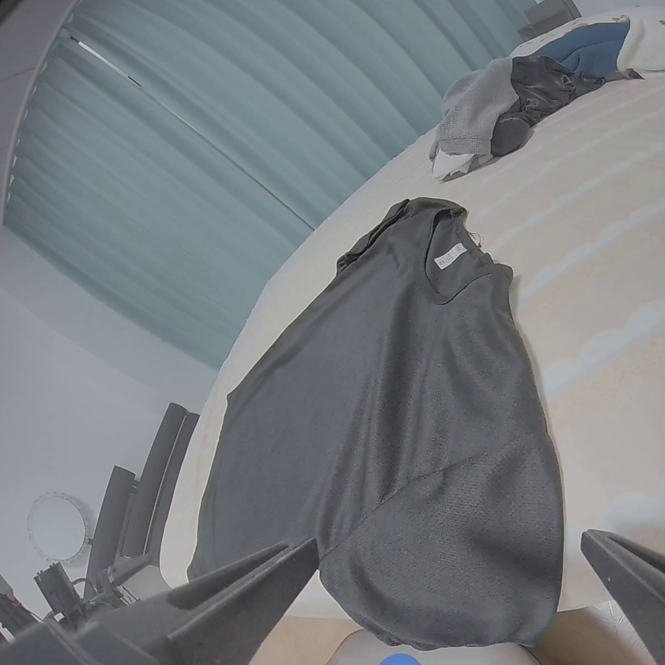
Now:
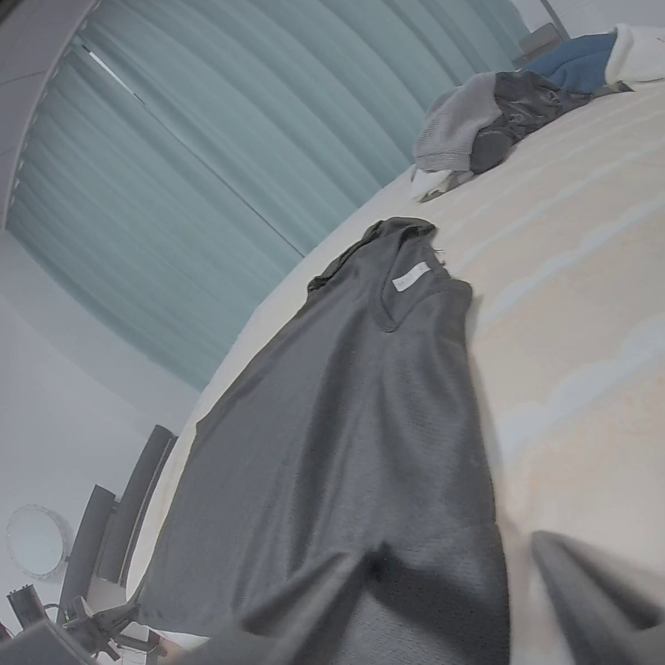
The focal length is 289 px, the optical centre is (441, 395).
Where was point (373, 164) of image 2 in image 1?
[380, 136]
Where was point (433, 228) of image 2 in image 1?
[463, 211]
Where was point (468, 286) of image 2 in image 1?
[509, 268]
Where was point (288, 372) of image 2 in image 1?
[334, 342]
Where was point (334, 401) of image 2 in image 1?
[395, 363]
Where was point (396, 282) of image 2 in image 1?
[437, 261]
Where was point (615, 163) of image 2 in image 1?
[628, 162]
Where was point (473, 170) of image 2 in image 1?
[494, 153]
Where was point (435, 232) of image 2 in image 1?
[466, 215]
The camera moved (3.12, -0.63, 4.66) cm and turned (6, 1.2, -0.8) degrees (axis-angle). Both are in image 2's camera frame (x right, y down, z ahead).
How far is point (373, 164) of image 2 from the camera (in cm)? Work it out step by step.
In image 1: (380, 136)
Lens distortion: too large to triangulate
Depth by eye ≈ 119.8 cm
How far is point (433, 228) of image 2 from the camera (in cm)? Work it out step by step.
In image 1: (463, 211)
Lens distortion: too large to triangulate
Depth by eye ≈ 28.9 cm
